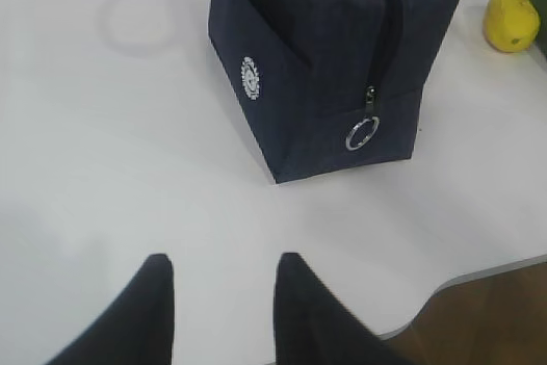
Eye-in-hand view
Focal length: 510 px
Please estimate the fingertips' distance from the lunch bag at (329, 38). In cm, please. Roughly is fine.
23
